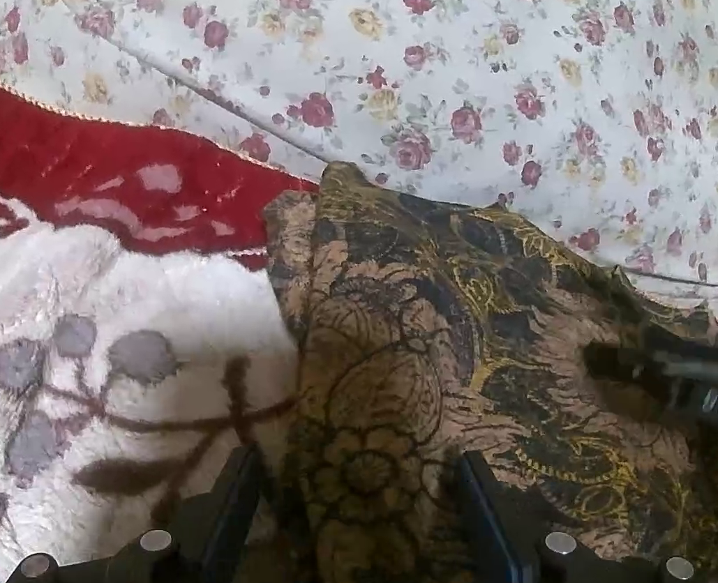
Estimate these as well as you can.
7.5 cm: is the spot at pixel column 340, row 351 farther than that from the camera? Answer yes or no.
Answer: Yes.
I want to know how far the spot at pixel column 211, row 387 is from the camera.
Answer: 14.5 cm.
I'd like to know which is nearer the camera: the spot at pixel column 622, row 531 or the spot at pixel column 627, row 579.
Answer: The spot at pixel column 627, row 579.
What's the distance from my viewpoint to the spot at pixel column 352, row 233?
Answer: 18.2 cm.
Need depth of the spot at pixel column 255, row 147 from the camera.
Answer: 30.3 cm.
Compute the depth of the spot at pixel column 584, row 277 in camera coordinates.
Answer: 29.9 cm.
